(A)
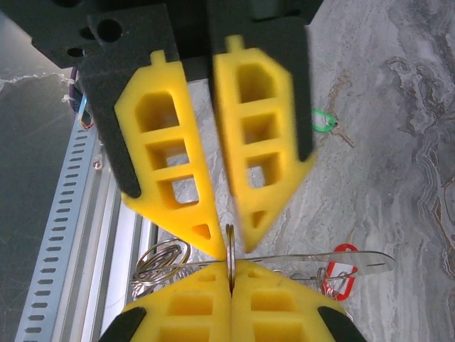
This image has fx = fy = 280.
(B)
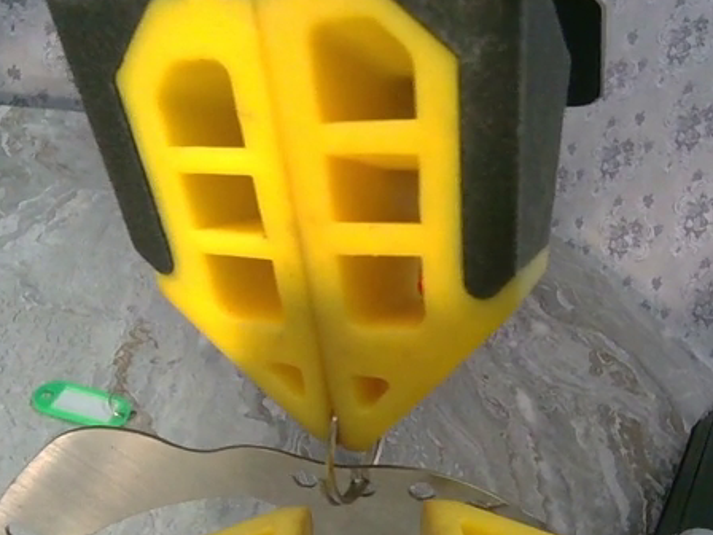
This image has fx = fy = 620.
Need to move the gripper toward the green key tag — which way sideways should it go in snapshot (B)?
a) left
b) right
a
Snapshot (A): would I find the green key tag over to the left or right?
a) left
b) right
b
